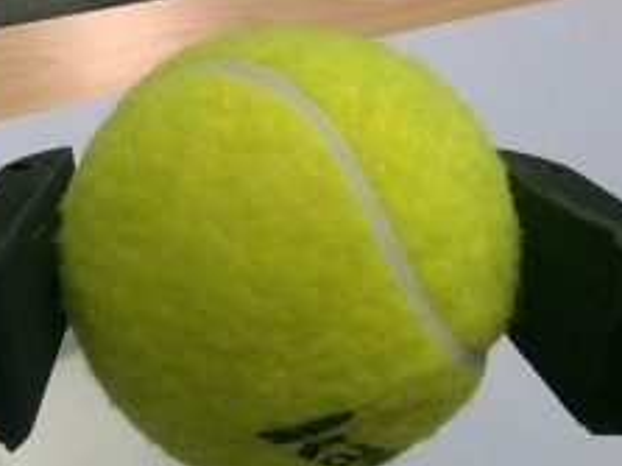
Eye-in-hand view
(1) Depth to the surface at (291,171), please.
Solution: 72 mm
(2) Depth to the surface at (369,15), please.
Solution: 435 mm
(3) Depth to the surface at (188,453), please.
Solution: 85 mm
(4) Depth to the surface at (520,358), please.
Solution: 274 mm
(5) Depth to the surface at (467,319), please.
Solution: 82 mm
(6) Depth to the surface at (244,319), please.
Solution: 73 mm
